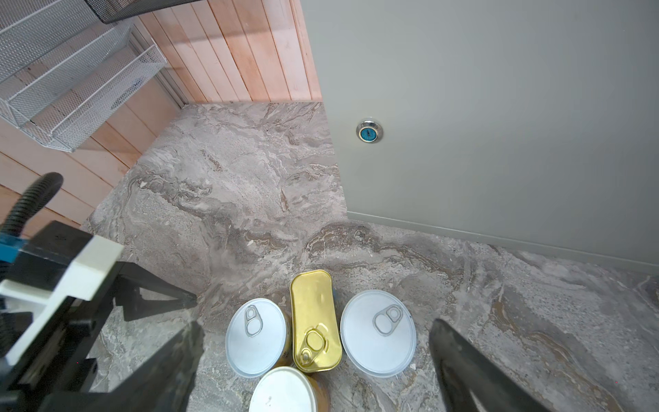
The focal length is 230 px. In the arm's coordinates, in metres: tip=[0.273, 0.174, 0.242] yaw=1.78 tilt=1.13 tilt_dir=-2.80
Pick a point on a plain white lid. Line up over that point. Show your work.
Plain white lid: at (285, 391)
Going straight down, the gripper lands at: (358, 362)
Error right in the picture ≈ -0.070 m
Error up in the picture ≈ -0.020 m
Picture right, in the arm's axes = (cos(yaw), sin(yaw)) = (cos(1.78), sin(1.78)) = (-0.208, 0.978)
Picture up, in the arm's axes = (-sin(yaw), cos(yaw)) = (-0.978, -0.208)
Move = error right × picture right + error up × picture up = -0.070 × (-0.208, 0.978) + (-0.020) × (-0.978, -0.208) = (0.034, -0.064) m
Target = tip + move = (0.273, 0.174) + (0.034, -0.064) = (0.307, 0.110) m
Distance to move = √(0.034² + (-0.064)²) = 0.072 m
Lined up before moving (within 0.02 m)? 0.072 ≥ 0.02, so no
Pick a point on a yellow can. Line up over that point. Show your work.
Yellow can: at (316, 341)
Going straight down, the gripper lands at: (358, 362)
Error right in the picture ≈ -0.045 m
Error up in the picture ≈ 0.021 m
Picture right, in the arm's axes = (cos(yaw), sin(yaw)) = (cos(1.78), sin(1.78)) = (-0.208, 0.978)
Picture up, in the arm's axes = (-sin(yaw), cos(yaw)) = (-0.978, -0.208)
Move = error right × picture right + error up × picture up = -0.045 × (-0.208, 0.978) + 0.021 × (-0.978, -0.208) = (-0.011, -0.048) m
Target = tip + move = (0.273, 0.174) + (-0.011, -0.048) = (0.262, 0.126) m
Distance to move = √((-0.011)² + (-0.048)²) = 0.049 m
Lined up before moving (within 0.02 m)? 0.049 ≥ 0.02, so no
